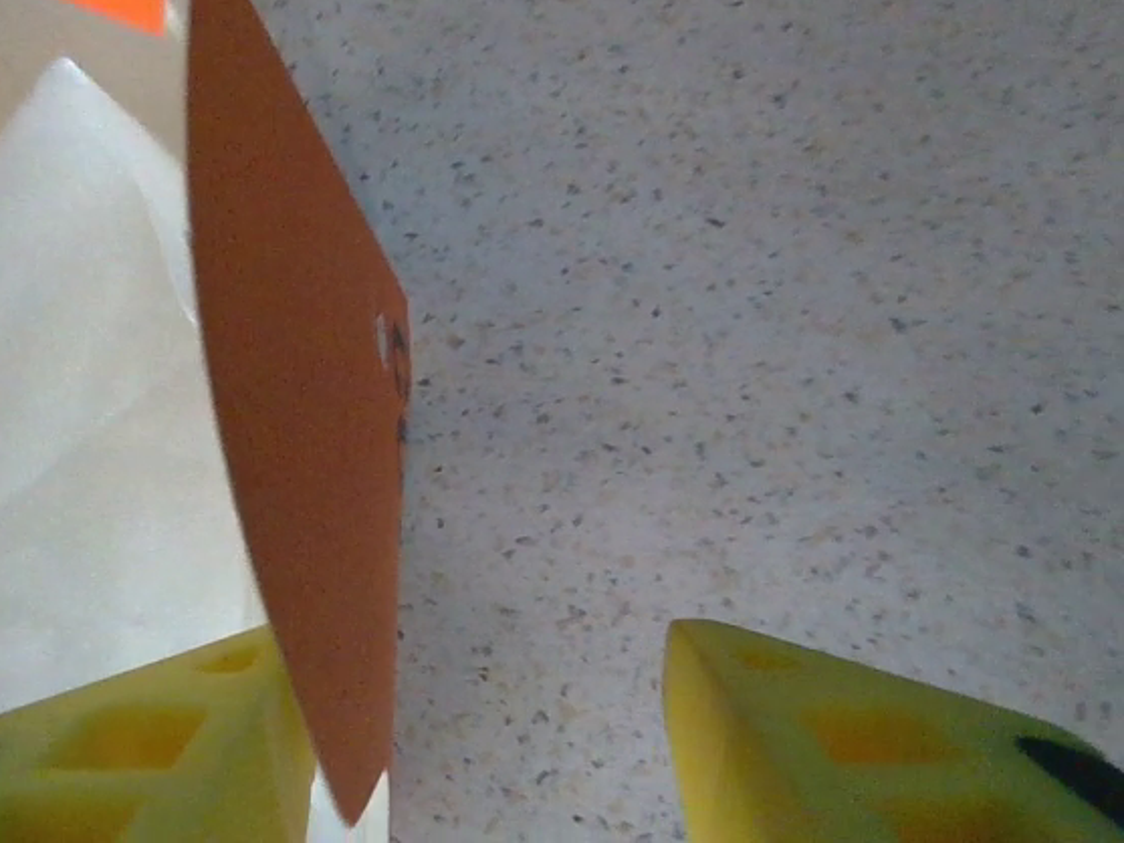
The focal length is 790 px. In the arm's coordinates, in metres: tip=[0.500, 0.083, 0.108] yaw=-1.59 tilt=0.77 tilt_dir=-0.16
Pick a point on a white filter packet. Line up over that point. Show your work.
White filter packet: pixel (35, 460)
Going straight down, the gripper lands at: (439, 637)
Gap right in the picture ~ -0.095 m
Gap up in the picture ~ 0.040 m
Picture right, in the arm's axes = (cos(yaw), sin(yaw)) = (cos(-1.59), sin(-1.59)) = (-0.019, -1.000)
Picture up, in the arm's axes = (-sin(yaw), cos(yaw)) = (1.000, -0.019)
Move = gap right * picture right + gap up * picture up = -0.095 * (-0.019, -1.000) + 0.040 * (1.000, -0.019) = (0.042, 0.094) m
Goal = tip + move = (0.500, 0.083) + (0.042, 0.094) = (0.542, 0.177) m
Distance to move = sqrt(0.042**2 + 0.094**2) = 0.103 m
Already lined up (within 0.02 m)? 0.103 >= 0.02, so no
